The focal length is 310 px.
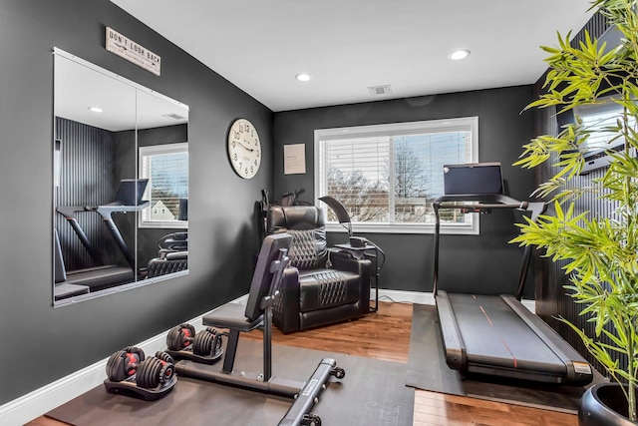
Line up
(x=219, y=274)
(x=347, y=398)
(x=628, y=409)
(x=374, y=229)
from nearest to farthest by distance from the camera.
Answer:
(x=628, y=409)
(x=347, y=398)
(x=219, y=274)
(x=374, y=229)

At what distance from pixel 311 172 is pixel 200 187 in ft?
5.70

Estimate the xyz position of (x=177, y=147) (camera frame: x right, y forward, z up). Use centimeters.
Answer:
(-125, 272, 59)

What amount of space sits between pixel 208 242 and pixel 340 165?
6.86 feet

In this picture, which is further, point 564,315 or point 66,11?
point 564,315

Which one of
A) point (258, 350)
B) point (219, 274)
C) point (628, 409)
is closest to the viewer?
point (628, 409)

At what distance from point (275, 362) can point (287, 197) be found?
230cm

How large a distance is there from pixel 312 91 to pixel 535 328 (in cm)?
328

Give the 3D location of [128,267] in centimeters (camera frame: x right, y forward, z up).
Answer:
(-142, 228, -41)

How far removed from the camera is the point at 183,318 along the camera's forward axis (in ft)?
9.14

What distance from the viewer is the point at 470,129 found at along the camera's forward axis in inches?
148

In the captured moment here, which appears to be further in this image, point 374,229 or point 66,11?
point 374,229

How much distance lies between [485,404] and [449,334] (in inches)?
21.4

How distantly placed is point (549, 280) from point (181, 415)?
3.43 meters

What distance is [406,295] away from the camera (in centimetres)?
390

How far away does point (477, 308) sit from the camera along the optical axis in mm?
2992

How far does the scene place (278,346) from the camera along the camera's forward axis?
264cm

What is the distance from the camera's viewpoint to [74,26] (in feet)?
6.32

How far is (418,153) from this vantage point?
3.98m

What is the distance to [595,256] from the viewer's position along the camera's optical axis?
1.13m

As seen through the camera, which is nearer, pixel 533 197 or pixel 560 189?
pixel 560 189

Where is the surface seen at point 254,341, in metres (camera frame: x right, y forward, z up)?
(-0.58, 2.78, -1.17)

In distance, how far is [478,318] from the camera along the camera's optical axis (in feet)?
8.92
